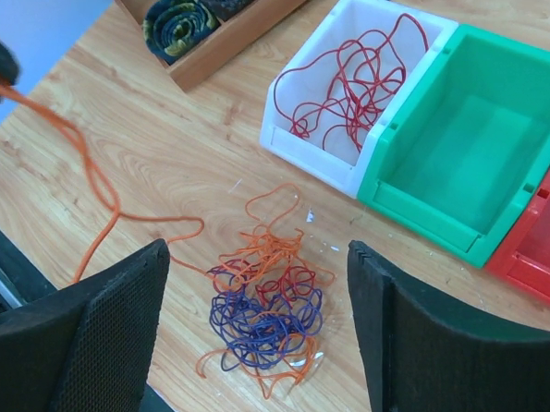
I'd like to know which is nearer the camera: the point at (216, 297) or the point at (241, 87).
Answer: The point at (216, 297).
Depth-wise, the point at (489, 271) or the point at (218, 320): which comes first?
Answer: The point at (489, 271).
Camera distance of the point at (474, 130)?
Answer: 39.8 centimeters.
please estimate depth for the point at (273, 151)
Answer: 41.4 centimeters.
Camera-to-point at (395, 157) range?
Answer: 36.7 centimeters.
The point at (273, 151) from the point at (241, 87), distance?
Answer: 12.9 centimeters.
